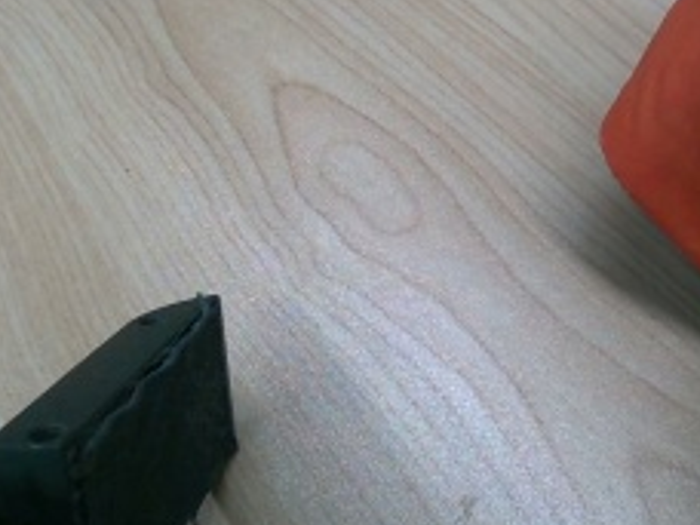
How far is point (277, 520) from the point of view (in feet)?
0.31

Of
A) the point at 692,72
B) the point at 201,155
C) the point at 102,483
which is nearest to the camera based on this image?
the point at 102,483

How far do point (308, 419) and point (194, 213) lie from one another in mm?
45

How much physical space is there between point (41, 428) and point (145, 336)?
0.76 inches

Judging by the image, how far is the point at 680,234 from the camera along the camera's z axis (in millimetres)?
92

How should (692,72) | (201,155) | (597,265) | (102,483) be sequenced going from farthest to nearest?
(201,155) > (597,265) > (692,72) > (102,483)

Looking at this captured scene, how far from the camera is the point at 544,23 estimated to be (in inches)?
5.52

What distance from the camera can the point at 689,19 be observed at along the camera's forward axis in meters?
0.09

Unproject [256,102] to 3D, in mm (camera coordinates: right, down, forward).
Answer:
(-18, -32, 138)

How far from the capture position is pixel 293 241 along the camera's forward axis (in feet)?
0.39

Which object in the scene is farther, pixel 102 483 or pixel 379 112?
pixel 379 112

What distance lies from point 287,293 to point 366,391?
0.074 feet

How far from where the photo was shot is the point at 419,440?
0.10 meters

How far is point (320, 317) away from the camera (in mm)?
111

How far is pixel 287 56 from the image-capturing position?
0.470ft

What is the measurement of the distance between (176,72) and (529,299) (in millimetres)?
87

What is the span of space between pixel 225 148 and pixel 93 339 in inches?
1.68

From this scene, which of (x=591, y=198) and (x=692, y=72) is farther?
(x=591, y=198)

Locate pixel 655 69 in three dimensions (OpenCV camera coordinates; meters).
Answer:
(0.044, -0.028, 0.091)

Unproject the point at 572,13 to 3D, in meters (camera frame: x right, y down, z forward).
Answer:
(0.048, -0.054, 0.141)

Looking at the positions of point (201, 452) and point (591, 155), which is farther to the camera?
point (591, 155)

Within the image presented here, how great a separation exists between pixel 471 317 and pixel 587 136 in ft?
0.15

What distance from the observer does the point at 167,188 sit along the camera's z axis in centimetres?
12.9
